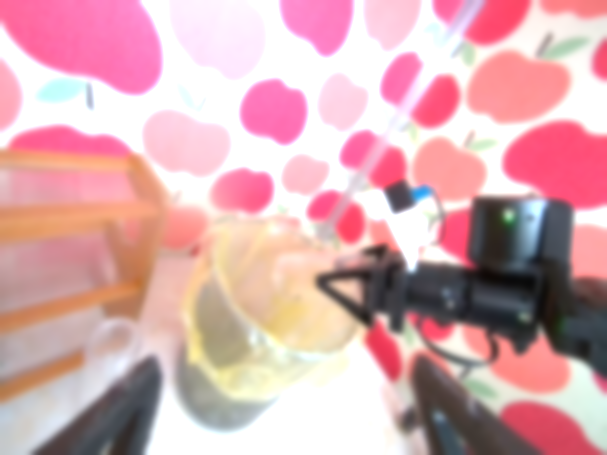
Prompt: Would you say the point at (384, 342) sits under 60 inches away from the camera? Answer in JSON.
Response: {"answer": true}

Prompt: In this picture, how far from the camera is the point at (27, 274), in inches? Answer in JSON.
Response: {"answer_in": 11.5}

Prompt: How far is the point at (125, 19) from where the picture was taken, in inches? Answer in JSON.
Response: {"answer_in": 13.9}

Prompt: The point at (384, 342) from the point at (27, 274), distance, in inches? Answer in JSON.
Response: {"answer_in": 31.7}

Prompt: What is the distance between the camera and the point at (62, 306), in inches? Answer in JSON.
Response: {"answer_in": 11.2}

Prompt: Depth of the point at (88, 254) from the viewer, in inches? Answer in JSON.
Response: {"answer_in": 13.8}

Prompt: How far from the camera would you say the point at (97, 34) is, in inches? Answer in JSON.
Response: {"answer_in": 13.5}

